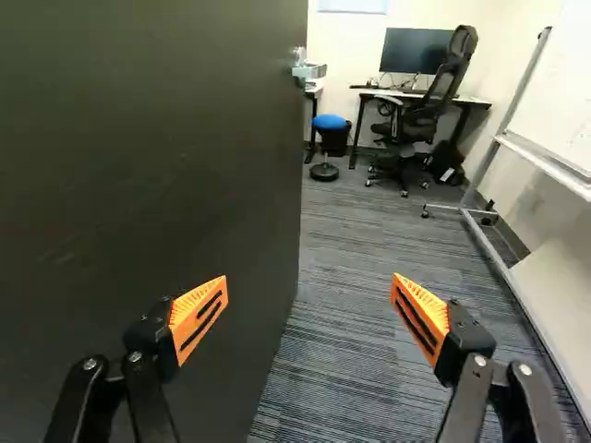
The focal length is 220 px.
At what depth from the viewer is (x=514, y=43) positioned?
5.988 feet

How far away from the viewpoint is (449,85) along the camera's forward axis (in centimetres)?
166.9

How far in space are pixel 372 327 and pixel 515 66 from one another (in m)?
2.475

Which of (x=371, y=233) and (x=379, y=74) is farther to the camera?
(x=379, y=74)

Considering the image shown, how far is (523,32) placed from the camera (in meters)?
1.724

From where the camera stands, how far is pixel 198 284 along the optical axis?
295mm

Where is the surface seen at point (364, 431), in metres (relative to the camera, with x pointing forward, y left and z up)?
(0.768, -0.217, -0.710)

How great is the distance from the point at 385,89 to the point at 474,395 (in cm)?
291.4

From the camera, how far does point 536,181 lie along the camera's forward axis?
1443 millimetres

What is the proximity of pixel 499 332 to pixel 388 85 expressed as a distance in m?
2.595

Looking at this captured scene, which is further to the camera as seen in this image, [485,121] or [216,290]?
[485,121]

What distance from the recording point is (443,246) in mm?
1563

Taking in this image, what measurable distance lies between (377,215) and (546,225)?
3.368ft

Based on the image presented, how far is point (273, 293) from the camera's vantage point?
71.6 cm

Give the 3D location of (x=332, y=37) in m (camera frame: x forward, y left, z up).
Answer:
(2.379, -0.323, 2.127)

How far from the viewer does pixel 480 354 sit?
108 millimetres

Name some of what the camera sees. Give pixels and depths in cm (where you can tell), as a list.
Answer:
- door [147,138]
- office chair [429,101]: 175.5 cm
- blue-topped stool [330,122]: 200.5 cm
- whiteboard stand [490,249]: 139.1 cm
- silver handle [309,69]

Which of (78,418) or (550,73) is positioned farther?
(550,73)
